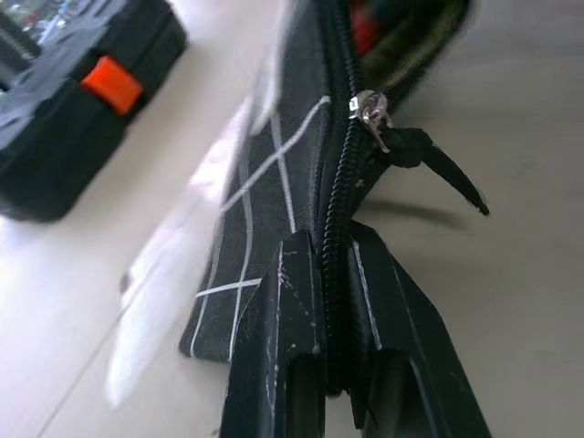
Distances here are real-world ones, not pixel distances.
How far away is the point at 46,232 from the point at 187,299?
6.92 inches

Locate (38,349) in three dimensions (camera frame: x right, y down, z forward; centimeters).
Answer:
(-15.0, 7.6, 21.1)

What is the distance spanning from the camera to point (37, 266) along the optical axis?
260 millimetres

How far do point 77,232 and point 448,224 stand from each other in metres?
0.251

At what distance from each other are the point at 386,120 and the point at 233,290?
0.102 m

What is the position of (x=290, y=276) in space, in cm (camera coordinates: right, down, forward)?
(0.0, 1.0, 6.7)

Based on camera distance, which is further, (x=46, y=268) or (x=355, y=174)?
(x=46, y=268)

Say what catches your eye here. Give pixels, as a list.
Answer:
- black white-gridded fabric grid pouch (301,173)

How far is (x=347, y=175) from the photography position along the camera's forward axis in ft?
0.255

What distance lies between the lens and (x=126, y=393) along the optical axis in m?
0.167

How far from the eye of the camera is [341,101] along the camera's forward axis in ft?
0.284

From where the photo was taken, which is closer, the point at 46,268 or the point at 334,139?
the point at 334,139

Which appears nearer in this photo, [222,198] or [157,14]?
[222,198]

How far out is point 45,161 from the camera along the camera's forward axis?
254 millimetres

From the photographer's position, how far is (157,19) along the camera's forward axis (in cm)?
30.6

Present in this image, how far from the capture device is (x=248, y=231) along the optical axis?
159 mm

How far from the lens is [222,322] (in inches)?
6.06
